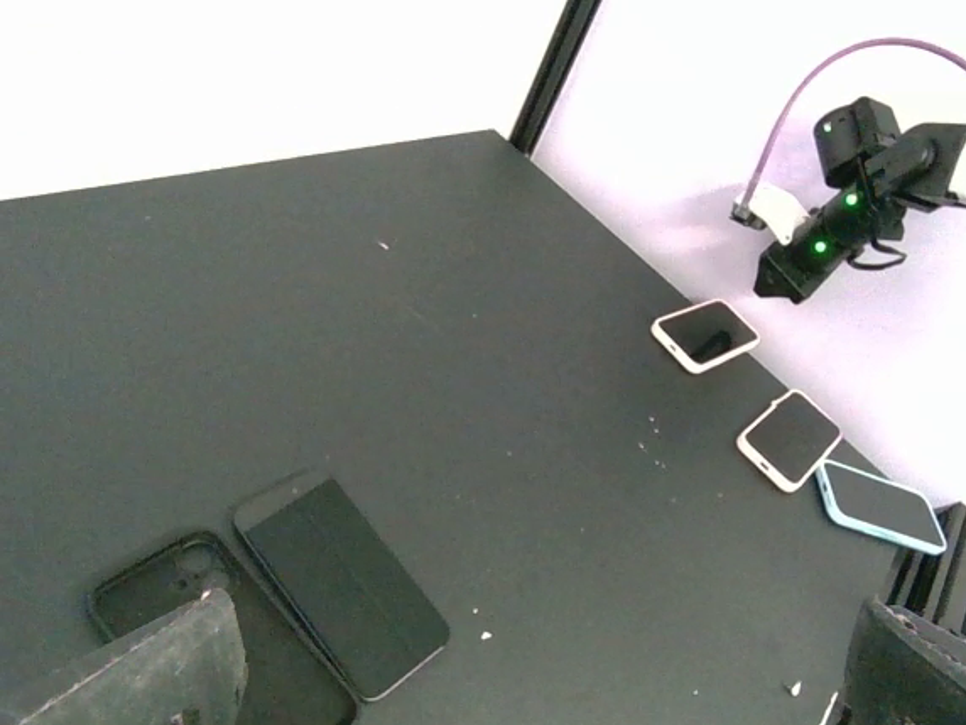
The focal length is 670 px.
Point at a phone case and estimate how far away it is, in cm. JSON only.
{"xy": [838, 516], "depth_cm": 65.0}
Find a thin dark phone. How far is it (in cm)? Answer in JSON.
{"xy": [358, 600], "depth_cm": 40.7}
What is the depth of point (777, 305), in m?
0.817
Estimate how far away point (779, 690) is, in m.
0.501
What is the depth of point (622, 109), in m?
0.838
